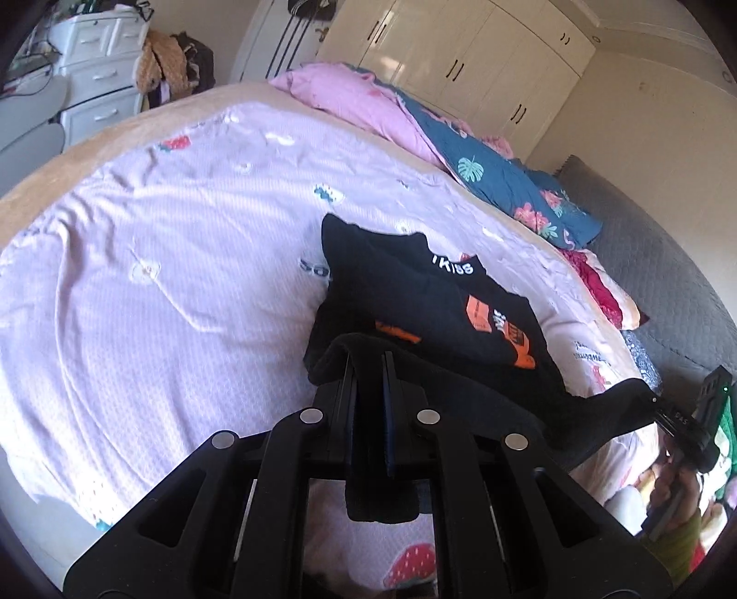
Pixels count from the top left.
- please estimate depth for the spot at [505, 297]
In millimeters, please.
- About 477 millimeters.
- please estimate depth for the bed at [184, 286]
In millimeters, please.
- About 222 millimeters.
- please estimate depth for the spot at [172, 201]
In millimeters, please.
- About 276 millimeters.
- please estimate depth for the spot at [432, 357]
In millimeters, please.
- About 290 millimeters.
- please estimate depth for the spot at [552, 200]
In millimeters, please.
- About 1167 millimeters.
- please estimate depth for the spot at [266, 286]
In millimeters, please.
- About 269 millimeters.
